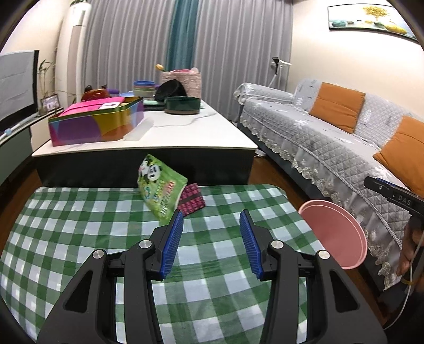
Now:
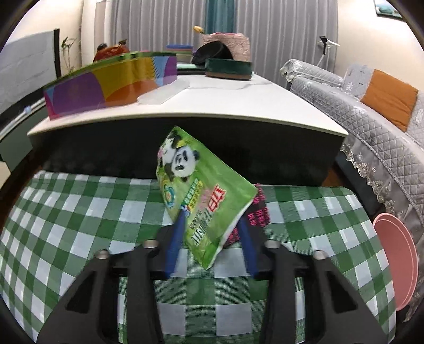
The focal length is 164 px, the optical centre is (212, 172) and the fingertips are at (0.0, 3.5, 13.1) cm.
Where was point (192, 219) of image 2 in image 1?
[160, 202]
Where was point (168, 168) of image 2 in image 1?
[145, 177]
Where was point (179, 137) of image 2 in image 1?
[151, 160]
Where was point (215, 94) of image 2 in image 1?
[170, 131]
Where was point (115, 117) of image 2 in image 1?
[111, 148]
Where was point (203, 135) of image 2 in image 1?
[165, 157]
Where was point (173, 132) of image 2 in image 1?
[147, 157]
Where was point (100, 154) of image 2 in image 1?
[99, 172]
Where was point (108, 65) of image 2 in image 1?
[104, 113]
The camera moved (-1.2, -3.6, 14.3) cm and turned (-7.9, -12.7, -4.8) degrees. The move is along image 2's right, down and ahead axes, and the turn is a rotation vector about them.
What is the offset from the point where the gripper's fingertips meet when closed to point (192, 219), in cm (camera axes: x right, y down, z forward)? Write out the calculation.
In image 1: (160, 202)
Lens distortion: small
With the camera's turn undone = (160, 202) rotated by (7.9, 12.7, 4.8) degrees = (197, 175)
Shift in y = 175 - 219 = -44 px
Pixels from centre = 175 - 172 = 3 px
Depth = (focal length * move down - pixels from centre * move ahead) / shift = (164 * (-3.6) - 3 * 14.3) / (-44) = (-590.4 - 42.9) / (-44) = -633.3 / (-44) = 14.4 cm
Right of the camera ≈ -1.8 cm
Down from the camera ≈ 4.3 cm
From the fingertips = (right, down, depth) - fingertips = (-1.8, 4.3, 14.4) - (0.0, 3.5, 13.1) = (-1.8, 0.8, 1.3) cm
Would the fingertips close on that exact spot? maybe
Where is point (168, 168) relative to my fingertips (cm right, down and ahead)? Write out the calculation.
In image 1: (145, 177)
Lens distortion: too large to triangulate
Estimated depth ≈ 16.5 cm
Right of the camera = (x - centre x) * depth / focal length = (168 - 212) * 16.5 / 164 = -4.4 cm
Down from the camera = (y - centre y) * depth / focal length = (168 - 172) * 16.5 / 164 = -0.4 cm
From the fingertips = (right, down, depth) - fingertips = (-4.4, -0.4, 16.5) - (0.0, 3.5, 13.1) = (-4.4, -3.9, 3.4) cm
Would the fingertips close on that exact spot? no
